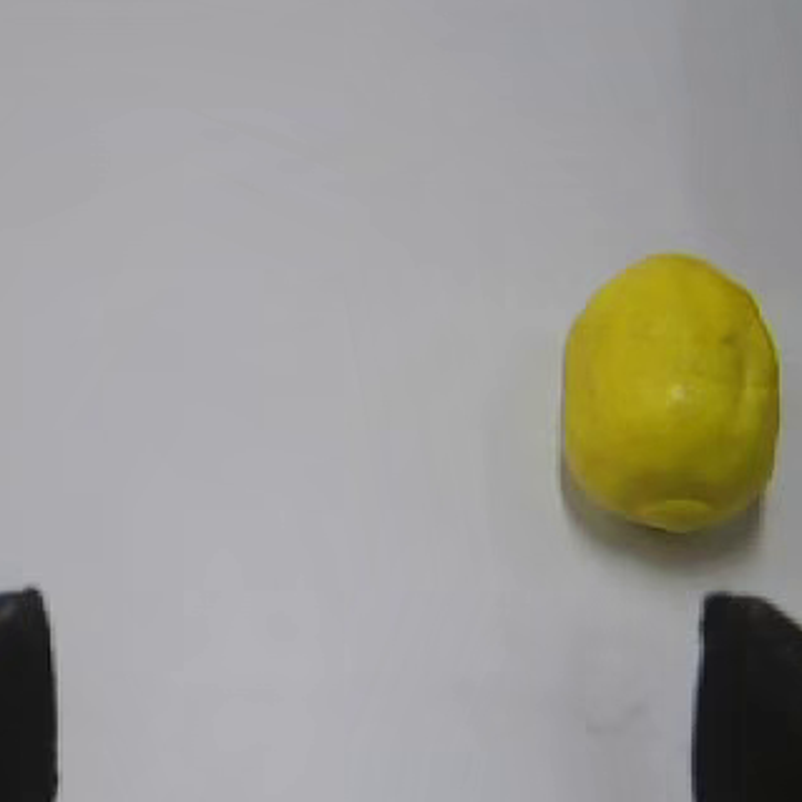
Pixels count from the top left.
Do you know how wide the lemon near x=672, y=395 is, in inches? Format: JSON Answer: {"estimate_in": 2.4}
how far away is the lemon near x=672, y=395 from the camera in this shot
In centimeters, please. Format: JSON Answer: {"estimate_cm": 33.8}
